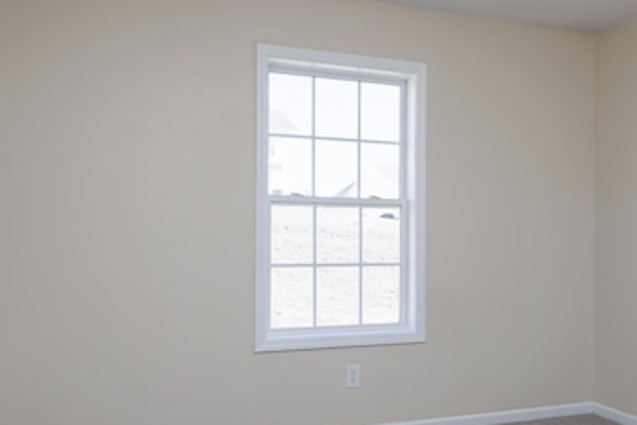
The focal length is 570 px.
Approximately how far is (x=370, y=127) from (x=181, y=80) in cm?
112

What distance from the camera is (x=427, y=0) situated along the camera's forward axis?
342 cm

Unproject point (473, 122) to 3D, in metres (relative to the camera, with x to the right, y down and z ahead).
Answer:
(0.98, -0.56, 3.62)

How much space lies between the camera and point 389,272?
352 centimetres

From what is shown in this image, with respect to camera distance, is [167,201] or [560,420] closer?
[167,201]

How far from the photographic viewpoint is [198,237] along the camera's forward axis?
308 cm

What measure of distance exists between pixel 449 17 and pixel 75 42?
7.02 feet

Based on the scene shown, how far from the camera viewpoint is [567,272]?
12.4 feet

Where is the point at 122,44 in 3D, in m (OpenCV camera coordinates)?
(-0.99, -0.84, 3.03)

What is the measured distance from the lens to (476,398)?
3.53 m

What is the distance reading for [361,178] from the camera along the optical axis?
3.47 m

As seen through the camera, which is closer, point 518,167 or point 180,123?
point 180,123

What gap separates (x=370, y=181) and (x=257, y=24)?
3.57 ft

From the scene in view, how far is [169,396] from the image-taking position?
299 centimetres

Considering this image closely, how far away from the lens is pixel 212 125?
314 centimetres

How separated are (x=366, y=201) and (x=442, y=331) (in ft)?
3.08

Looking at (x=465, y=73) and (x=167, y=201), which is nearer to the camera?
(x=167, y=201)

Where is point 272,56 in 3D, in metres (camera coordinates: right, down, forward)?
(-0.25, -0.85, 3.25)

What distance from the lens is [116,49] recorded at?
119 inches

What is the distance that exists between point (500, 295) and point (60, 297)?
2.56m

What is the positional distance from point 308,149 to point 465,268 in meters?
1.24
